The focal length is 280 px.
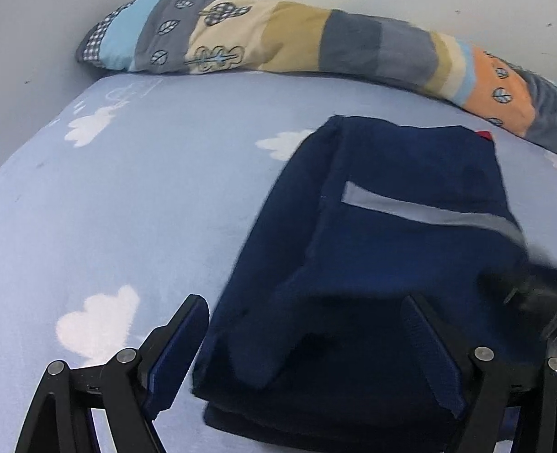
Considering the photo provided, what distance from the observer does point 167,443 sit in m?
0.142

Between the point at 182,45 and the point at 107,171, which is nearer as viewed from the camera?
the point at 107,171

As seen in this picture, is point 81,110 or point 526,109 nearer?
point 526,109

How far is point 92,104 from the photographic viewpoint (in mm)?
488

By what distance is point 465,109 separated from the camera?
1.465 feet

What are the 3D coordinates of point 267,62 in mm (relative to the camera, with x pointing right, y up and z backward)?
(-27, 325, -504)

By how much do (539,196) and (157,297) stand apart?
1.725 feet

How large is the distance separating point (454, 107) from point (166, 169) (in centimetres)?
53.4

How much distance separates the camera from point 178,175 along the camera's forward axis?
1.040 ft

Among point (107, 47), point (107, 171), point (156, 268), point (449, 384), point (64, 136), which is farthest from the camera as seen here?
point (107, 47)

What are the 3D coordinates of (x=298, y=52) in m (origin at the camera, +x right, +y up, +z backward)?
(0.032, 0.328, -0.469)

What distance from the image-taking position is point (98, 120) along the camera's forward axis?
1.423 feet

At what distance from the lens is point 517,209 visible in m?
0.289

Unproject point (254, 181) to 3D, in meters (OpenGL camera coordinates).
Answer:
(-0.026, 0.047, -0.304)

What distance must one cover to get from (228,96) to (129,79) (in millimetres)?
319

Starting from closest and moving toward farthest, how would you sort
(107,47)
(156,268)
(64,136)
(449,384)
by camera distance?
(449,384) < (156,268) < (64,136) < (107,47)

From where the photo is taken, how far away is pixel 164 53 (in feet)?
1.648

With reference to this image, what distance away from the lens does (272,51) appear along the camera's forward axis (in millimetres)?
483

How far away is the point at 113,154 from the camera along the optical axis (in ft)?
1.159

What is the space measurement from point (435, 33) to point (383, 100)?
230mm

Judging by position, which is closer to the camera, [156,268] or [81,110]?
[156,268]

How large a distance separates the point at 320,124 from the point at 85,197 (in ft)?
1.092

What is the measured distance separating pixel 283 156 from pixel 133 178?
0.613 feet
